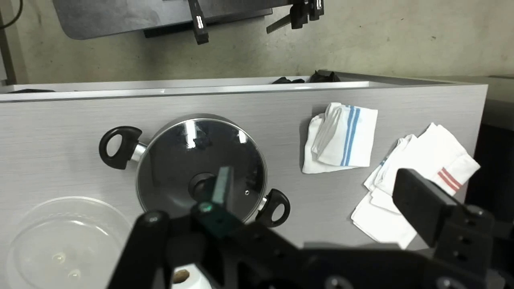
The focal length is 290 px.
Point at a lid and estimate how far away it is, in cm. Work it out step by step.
Position in the image: (204, 145)
Endpoints: (139, 165), (264, 171)
Apparent size = √((264 − 139)² + (171 − 165)²) = 125 px
Actual size ≈ 23.6 cm
Depth = focal length × actual size / apparent size = 290 × 23.6 / 125 = 54.8 cm
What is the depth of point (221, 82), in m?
1.483
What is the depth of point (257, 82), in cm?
152.5
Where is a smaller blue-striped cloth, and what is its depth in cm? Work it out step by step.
Position in the image: (341, 149)
Endpoints: (338, 166), (349, 105)
Apparent size = √((349 − 338)² + (166 − 105)²) = 62 px
Actual size ≈ 14.6 cm
Depth = focal length × actual size / apparent size = 290 × 14.6 / 62 = 68.3 cm
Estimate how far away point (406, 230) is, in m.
0.823
